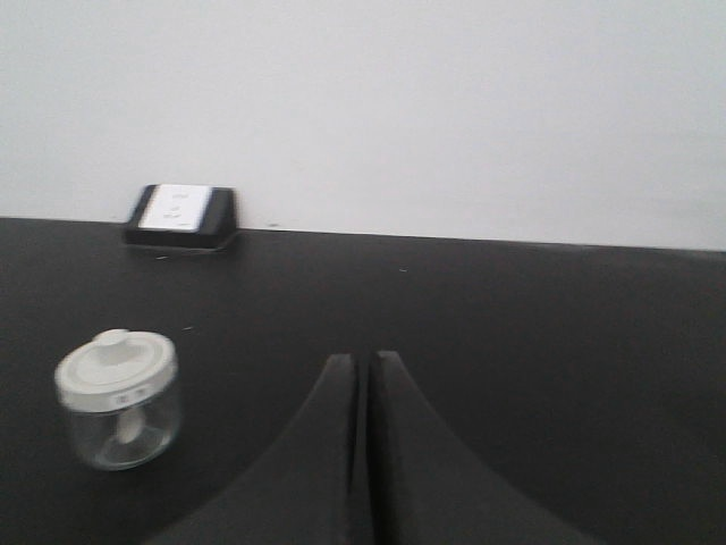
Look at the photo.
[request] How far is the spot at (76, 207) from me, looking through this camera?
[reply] 0.939 m
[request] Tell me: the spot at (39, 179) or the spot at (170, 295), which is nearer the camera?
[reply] The spot at (170, 295)
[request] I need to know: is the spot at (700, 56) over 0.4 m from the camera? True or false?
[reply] True
